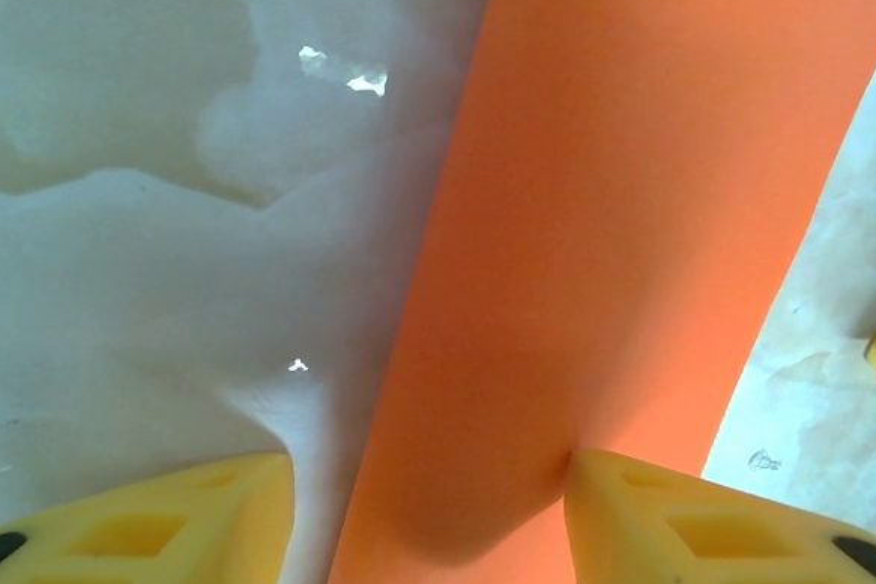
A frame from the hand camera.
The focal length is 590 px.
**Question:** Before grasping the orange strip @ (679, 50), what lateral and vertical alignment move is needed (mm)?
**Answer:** 35 right / 62 up

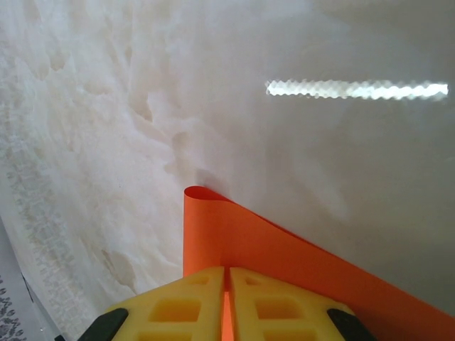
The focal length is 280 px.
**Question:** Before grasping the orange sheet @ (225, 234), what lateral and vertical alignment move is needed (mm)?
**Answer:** 1 left / 17 up

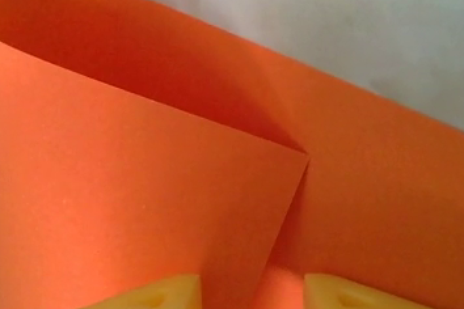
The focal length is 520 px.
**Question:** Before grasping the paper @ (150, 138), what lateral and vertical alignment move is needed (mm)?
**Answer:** 17 left / 30 up

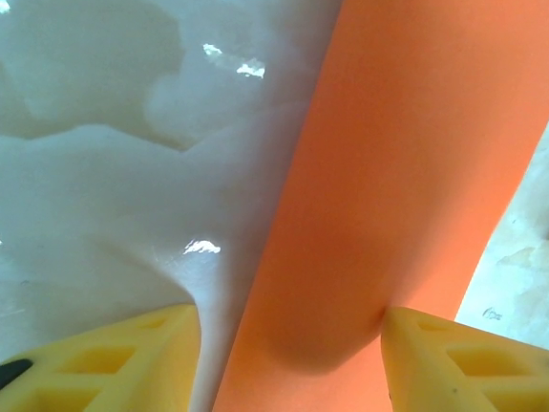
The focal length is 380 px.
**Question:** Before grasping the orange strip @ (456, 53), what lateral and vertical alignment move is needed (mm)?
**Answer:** 38 right / 62 up

